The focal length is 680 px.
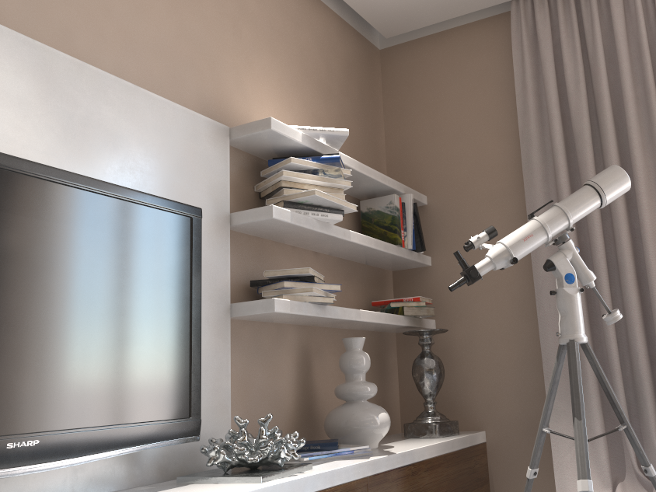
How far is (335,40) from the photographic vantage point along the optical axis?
345 centimetres

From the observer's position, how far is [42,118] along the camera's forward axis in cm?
191

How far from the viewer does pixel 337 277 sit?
3148mm

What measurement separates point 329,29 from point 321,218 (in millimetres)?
1253

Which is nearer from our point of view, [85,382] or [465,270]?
[85,382]

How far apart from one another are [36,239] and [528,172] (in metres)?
2.25

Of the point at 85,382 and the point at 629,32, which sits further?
the point at 629,32

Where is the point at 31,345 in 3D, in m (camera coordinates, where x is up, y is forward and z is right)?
(-0.23, 1.64, -0.67)

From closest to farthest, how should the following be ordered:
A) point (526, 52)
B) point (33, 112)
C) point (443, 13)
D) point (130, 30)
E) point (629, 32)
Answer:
point (33, 112) → point (130, 30) → point (629, 32) → point (526, 52) → point (443, 13)

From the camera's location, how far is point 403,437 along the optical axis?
318 centimetres

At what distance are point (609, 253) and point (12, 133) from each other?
92.7 inches

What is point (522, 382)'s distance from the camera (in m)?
3.15

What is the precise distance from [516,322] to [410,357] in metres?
0.59

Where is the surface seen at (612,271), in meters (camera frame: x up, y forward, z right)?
(-0.11, 2.92, 1.26)

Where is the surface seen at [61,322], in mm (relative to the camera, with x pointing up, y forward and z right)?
(-181, 1715, -630)

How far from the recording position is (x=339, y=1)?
3.54 meters

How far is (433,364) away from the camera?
3.10 m

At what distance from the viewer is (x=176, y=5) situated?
8.16ft

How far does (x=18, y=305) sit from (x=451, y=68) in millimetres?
2635

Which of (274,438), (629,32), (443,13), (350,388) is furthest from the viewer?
(443,13)

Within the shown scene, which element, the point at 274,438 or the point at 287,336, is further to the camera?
the point at 287,336

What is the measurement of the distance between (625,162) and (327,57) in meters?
1.50

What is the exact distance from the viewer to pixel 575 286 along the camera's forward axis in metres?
2.39
